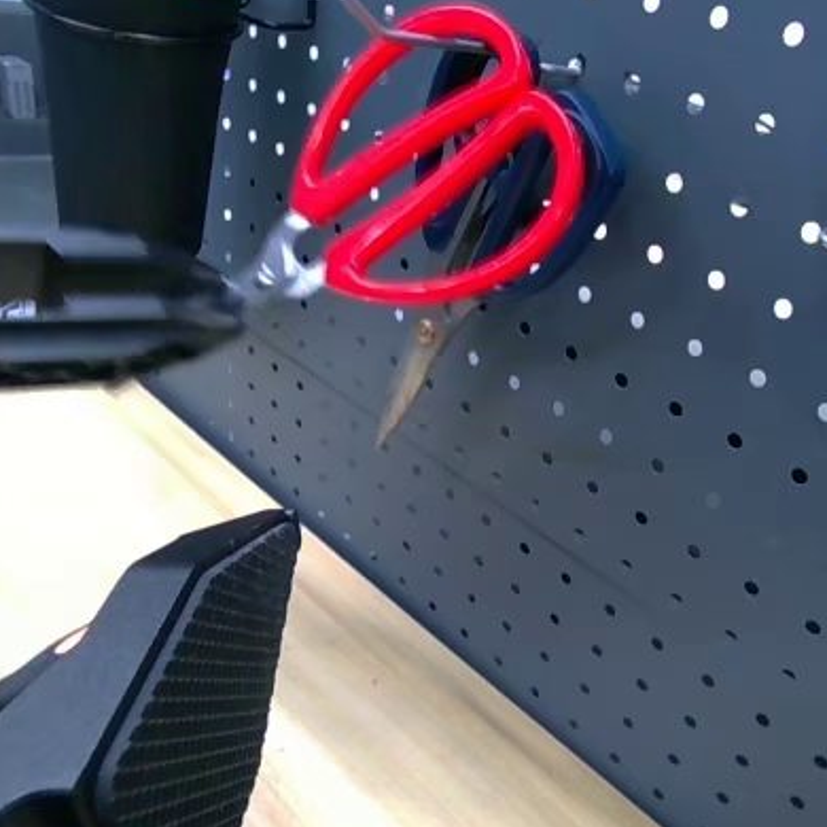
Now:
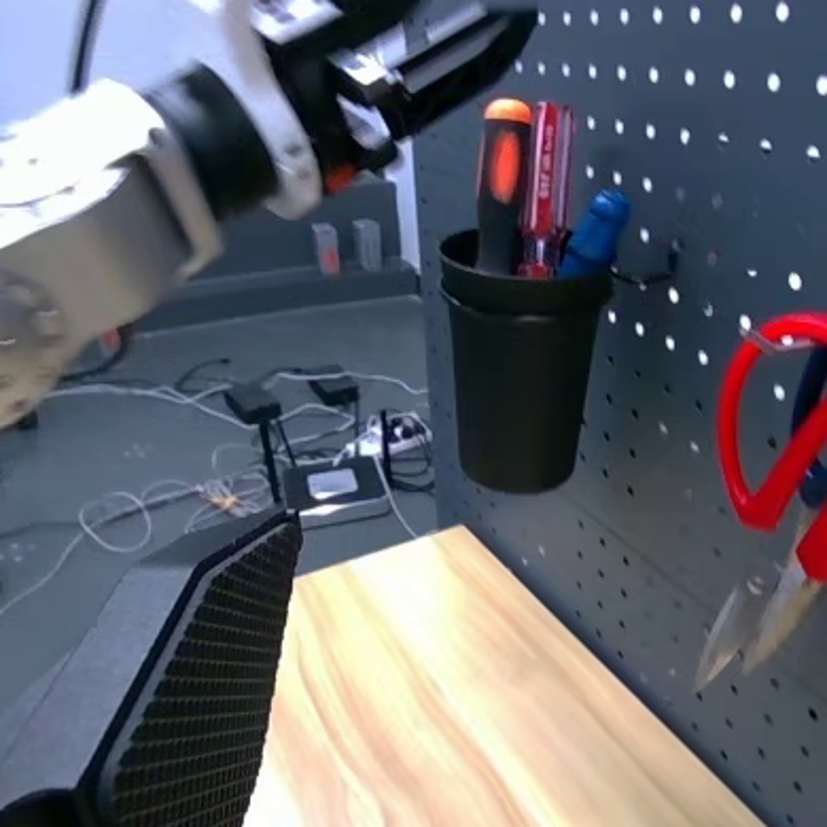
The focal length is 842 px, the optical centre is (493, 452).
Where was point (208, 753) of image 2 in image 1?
on the gripper
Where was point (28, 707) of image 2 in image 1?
on the gripper
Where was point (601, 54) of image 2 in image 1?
out of view
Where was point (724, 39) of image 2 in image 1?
out of view
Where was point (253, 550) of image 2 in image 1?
on the gripper
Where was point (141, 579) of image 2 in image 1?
on the gripper
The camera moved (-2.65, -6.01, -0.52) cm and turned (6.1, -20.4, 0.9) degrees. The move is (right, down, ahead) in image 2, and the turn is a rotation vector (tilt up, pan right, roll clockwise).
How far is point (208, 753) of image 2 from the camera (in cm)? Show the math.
Match in image 1: it moves with the camera, so can't triangulate
Depth ≈ 7.4 cm
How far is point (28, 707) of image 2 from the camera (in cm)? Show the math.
Match in image 1: it moves with the camera, so can't triangulate
Depth ≈ 6.5 cm
